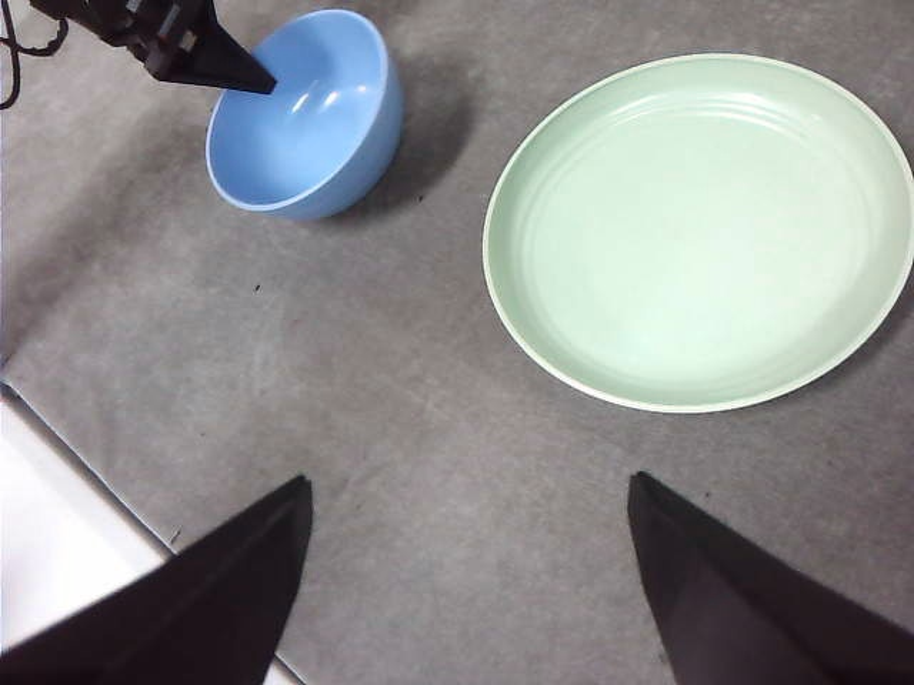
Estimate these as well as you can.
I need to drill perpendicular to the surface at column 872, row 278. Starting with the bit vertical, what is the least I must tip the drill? 56 deg
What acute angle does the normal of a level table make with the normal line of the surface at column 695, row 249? 1 deg
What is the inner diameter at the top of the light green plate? 191 millimetres
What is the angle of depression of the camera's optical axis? 60 deg
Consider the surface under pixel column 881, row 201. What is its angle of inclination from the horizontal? 68 deg
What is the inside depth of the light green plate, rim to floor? 25 millimetres
